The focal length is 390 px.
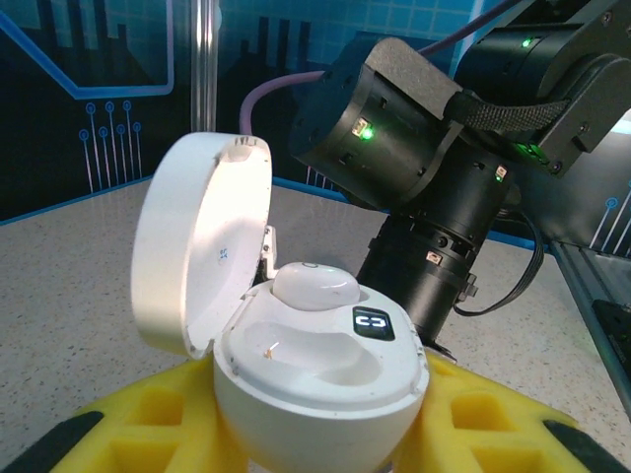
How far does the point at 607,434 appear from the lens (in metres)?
0.305

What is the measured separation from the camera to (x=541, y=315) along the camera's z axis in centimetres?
45.2

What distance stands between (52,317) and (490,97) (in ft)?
1.276

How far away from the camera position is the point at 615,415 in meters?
0.323

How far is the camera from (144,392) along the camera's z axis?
0.218 ft

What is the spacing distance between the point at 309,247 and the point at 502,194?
348 millimetres

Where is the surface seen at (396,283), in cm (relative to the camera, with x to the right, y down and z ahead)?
(4.3, 2.5, 20.3)

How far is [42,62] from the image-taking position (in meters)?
0.515

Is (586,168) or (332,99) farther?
(586,168)

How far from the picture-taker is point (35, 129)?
1.732 ft

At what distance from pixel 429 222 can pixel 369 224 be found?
1.453ft

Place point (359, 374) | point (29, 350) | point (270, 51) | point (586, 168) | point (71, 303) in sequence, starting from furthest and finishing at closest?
point (270, 51) → point (586, 168) → point (71, 303) → point (29, 350) → point (359, 374)

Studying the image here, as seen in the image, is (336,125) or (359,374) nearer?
(359,374)

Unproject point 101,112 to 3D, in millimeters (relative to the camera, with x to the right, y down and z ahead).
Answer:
(-348, -200, 617)

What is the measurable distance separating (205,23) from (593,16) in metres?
0.742

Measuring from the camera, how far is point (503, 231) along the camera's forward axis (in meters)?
0.708

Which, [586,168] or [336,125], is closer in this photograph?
[336,125]

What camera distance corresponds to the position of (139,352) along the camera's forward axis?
1.052 feet

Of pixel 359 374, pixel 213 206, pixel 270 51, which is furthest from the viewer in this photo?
pixel 270 51

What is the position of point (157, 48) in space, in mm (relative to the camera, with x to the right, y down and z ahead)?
(-287, -339, 689)

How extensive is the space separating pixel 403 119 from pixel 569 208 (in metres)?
0.624

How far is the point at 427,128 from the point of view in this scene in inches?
7.13

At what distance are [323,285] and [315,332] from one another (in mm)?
14
